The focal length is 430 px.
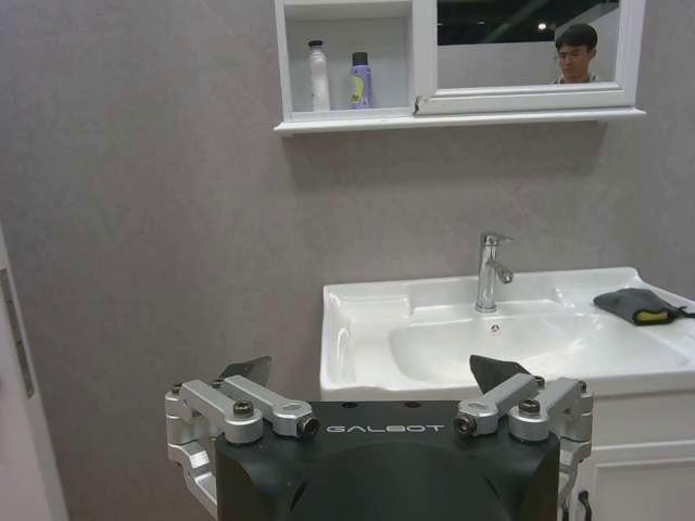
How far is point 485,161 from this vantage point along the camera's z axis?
1.02 meters

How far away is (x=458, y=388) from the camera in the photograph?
617mm

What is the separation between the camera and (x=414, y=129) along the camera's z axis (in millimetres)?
991

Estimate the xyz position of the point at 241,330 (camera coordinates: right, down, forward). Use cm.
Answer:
(-27.4, 16.5, 108.5)

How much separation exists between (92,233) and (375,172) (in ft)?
2.26

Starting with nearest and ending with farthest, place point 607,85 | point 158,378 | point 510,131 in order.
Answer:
point 607,85 → point 510,131 → point 158,378

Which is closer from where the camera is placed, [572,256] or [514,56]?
[514,56]

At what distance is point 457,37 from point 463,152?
24.7 centimetres

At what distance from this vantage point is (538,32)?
890 mm

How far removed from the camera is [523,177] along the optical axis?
1030 millimetres

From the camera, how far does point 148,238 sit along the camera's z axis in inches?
40.16

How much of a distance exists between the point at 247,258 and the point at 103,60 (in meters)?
0.54

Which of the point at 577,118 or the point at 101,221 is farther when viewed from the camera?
the point at 101,221

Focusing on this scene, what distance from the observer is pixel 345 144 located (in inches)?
39.05

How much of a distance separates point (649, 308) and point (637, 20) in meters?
0.59

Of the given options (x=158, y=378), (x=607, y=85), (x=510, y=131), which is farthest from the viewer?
(x=158, y=378)

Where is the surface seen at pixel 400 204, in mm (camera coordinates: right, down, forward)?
(122, -148, 1029)

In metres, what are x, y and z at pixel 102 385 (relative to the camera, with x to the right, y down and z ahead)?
(-0.642, 0.313, 1.101)

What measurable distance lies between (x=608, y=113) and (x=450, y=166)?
34.1 centimetres

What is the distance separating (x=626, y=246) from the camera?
3.559ft

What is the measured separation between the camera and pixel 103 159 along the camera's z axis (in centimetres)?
97.6

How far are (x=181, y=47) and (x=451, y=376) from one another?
36.82 inches

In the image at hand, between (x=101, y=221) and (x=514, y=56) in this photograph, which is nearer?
(x=514, y=56)
